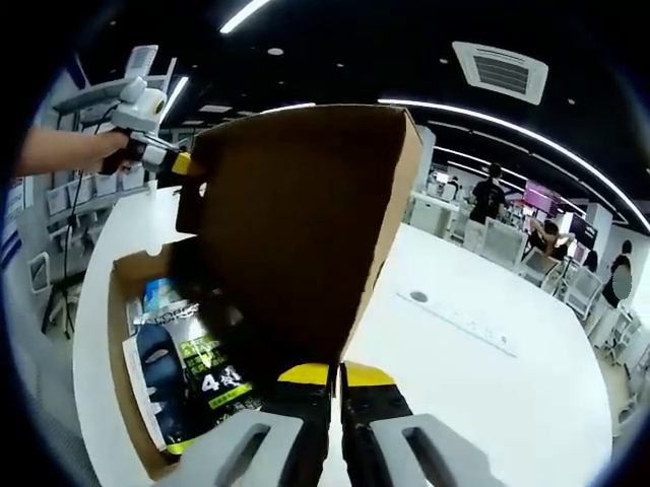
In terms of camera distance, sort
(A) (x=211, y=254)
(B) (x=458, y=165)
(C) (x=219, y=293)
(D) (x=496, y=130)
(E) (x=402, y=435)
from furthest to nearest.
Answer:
(B) (x=458, y=165) > (D) (x=496, y=130) > (A) (x=211, y=254) > (C) (x=219, y=293) > (E) (x=402, y=435)

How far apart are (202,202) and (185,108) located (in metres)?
6.294

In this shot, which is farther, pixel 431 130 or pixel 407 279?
pixel 431 130

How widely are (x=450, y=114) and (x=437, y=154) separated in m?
2.281

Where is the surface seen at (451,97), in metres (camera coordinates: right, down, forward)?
(2.002, -2.791, 2.484)

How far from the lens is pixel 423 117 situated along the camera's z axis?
162.77 inches

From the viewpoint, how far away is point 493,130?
3.170 m

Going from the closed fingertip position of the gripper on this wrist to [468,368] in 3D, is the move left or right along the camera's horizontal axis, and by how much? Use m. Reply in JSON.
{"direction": "right", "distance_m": 0.191}

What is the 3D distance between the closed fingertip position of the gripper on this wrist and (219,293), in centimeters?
17.0

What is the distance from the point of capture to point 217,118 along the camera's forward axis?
4569 millimetres

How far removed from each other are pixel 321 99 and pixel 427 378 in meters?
5.416

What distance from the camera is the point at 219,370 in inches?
5.32

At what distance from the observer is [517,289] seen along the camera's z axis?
1.782 ft

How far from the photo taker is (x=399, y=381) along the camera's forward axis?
227mm

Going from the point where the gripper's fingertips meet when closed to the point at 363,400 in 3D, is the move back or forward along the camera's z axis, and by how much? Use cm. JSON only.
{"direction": "back", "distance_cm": 5.8}

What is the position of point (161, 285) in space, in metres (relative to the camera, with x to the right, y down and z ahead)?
(-0.260, 0.038, 0.245)

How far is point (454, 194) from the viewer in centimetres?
474.4

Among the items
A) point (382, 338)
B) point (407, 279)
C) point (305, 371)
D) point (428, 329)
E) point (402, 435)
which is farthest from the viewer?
point (407, 279)

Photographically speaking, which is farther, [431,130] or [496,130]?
[431,130]

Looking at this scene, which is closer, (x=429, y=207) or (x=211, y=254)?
(x=211, y=254)

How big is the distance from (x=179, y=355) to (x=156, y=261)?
194 mm

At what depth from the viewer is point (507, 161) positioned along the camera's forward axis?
4098 millimetres

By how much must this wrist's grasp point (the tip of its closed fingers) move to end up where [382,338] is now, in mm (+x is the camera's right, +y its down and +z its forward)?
(59, 60, 168)

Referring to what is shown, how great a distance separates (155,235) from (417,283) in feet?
2.336

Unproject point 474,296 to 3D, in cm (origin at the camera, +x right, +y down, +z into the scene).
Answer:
(35.3, 9.2, 45.5)

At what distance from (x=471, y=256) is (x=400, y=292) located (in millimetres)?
562

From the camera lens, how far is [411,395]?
0.209 meters
